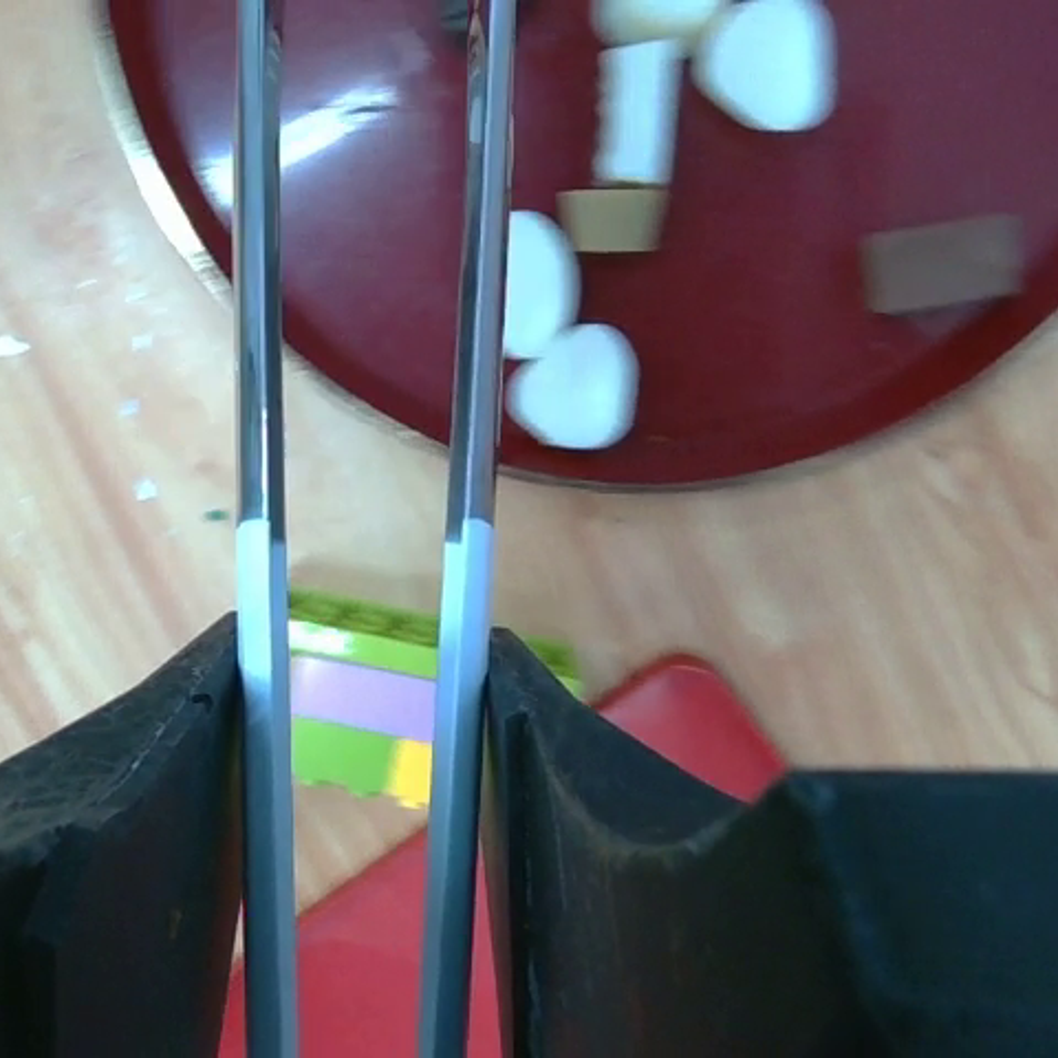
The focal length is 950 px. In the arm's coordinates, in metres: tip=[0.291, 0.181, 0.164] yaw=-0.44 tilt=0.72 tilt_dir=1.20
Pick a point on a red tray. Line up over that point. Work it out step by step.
Red tray: pixel (1021, 104)
Spot straight below the gripper: (420, 504)
Offset right in the image ≈ 0.167 m
Offset up in the image ≈ 0.113 m
Image right, in the arm's axes = (cos(yaw), sin(yaw)) = (cos(-0.44), sin(-0.44)) = (0.905, -0.426)
Image up, in the arm's axes = (-sin(yaw), cos(yaw)) = (0.426, 0.905)
Move = offset right · image right + offset up · image up = 0.167 · (0.905, -0.426) + 0.113 · (0.426, 0.905) = (0.199, 0.031) m
New position = tip + move = (0.291, 0.181) + (0.199, 0.031) = (0.490, 0.212) m
Length of the move = √(0.199² + 0.031²) = 0.201 m
Lined up to begin with (within 0.02 m)? 0.201 ≥ 0.02, so no
